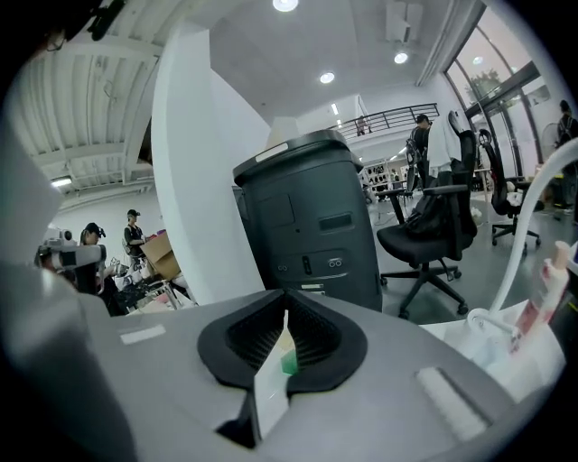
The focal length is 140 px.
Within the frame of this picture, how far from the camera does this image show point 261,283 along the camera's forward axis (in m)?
0.60

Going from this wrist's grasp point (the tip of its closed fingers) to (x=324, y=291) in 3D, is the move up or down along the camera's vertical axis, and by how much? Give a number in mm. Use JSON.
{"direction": "down", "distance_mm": 228}

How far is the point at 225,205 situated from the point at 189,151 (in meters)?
0.24

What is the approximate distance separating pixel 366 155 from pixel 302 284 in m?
5.98

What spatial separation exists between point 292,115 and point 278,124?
5019mm

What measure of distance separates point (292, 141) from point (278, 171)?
0.434 ft

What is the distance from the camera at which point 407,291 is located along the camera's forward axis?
0.76m

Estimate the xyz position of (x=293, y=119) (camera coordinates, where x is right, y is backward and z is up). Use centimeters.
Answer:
(5.1, -145.6, 135.3)

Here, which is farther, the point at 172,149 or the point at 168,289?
the point at 168,289

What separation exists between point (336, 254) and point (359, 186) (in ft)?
0.93

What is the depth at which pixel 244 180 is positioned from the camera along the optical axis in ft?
1.88

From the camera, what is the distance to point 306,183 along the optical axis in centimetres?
48.8

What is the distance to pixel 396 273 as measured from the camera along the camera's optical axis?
0.85m

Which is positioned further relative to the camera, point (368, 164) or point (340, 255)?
point (368, 164)

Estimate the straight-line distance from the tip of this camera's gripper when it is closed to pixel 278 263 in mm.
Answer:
523

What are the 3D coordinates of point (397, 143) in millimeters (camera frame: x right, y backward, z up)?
(4103, -3857, 3142)

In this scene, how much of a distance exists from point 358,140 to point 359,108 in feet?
5.19

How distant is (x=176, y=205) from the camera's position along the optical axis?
34.2 centimetres

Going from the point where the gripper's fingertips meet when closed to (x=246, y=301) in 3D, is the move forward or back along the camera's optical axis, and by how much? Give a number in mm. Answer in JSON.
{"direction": "back", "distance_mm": 19}

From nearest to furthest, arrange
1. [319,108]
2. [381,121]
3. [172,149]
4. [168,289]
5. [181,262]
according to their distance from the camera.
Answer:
[172,149]
[181,262]
[168,289]
[381,121]
[319,108]

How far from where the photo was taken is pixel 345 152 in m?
0.45

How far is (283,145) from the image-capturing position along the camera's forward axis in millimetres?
419

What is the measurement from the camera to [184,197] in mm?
365

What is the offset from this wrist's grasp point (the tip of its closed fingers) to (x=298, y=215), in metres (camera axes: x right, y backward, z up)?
(0.043, -0.417, 0.099)

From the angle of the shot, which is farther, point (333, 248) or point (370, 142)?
point (370, 142)

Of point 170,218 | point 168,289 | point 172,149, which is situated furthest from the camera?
point 168,289

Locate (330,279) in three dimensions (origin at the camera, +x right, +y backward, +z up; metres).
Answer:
(0.172, -0.538, -0.219)
